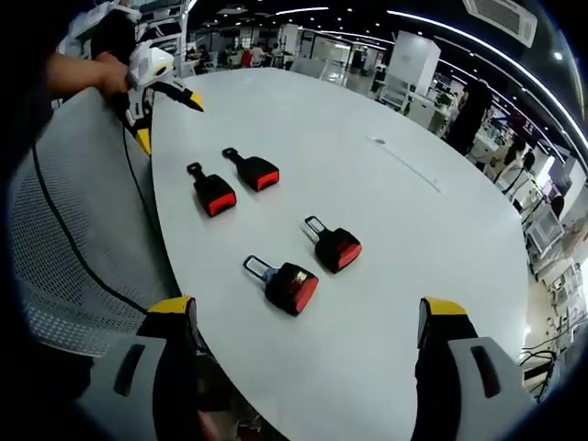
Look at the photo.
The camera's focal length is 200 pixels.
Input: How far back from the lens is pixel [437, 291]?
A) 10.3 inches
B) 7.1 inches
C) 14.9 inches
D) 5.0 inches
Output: A)
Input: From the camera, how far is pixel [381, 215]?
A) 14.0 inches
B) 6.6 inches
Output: A)
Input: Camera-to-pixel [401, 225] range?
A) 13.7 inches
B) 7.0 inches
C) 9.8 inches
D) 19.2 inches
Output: A)
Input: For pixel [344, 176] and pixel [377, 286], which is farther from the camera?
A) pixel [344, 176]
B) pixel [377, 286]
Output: A)
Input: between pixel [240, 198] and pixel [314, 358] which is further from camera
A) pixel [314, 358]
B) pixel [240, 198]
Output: B)
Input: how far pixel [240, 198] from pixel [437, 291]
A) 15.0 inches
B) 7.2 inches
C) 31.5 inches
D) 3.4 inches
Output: A)
